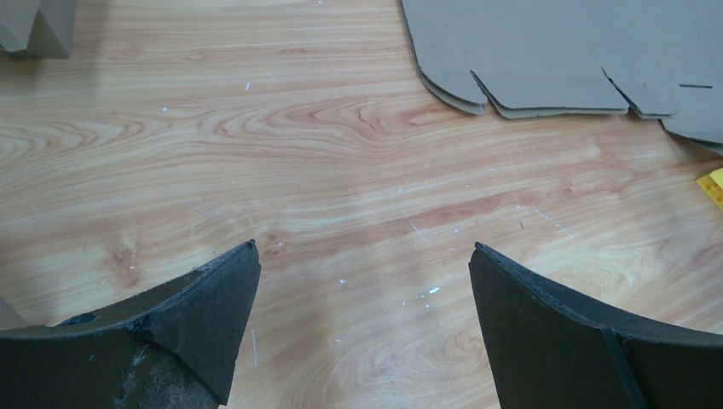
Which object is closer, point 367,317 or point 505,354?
point 505,354

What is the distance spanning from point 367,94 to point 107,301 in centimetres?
24.7

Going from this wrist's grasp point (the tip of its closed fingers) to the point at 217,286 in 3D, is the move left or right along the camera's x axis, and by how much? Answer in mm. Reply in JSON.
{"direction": "left", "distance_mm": 42}

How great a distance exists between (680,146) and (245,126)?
0.475m

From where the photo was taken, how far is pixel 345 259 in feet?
0.879

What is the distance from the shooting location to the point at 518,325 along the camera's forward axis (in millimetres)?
103

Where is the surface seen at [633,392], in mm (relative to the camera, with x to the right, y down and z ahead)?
(44, 30, 60)

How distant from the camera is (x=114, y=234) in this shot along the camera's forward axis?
23.4cm

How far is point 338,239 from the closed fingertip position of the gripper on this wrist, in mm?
124

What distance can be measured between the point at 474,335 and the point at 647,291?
184mm

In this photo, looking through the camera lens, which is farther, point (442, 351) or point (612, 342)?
point (442, 351)

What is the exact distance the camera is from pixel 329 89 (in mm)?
319

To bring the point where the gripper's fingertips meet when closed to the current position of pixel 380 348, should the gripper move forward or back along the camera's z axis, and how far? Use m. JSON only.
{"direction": "forward", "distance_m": 0.102}

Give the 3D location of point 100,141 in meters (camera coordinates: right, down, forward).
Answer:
(-0.186, -0.046, 0.253)

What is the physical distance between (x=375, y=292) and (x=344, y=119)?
0.477 ft

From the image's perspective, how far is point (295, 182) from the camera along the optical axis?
0.280 meters

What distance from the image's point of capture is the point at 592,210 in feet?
1.143

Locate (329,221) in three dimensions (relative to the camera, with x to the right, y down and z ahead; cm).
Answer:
(-2.9, 1.0, 27.5)

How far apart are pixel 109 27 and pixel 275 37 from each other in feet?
0.419

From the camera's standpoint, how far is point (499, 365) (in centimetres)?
11.7

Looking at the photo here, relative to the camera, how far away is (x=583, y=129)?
386 mm

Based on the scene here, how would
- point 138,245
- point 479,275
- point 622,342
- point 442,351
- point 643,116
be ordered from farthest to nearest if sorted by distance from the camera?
point 643,116 → point 442,351 → point 138,245 → point 479,275 → point 622,342

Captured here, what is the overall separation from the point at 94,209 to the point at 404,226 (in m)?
0.213

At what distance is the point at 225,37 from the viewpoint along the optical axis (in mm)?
311

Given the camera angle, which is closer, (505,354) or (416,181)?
(505,354)

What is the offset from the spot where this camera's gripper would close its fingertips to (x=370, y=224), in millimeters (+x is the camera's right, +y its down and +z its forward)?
(3, -5, 133)

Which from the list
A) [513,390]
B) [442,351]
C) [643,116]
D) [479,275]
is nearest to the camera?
[513,390]
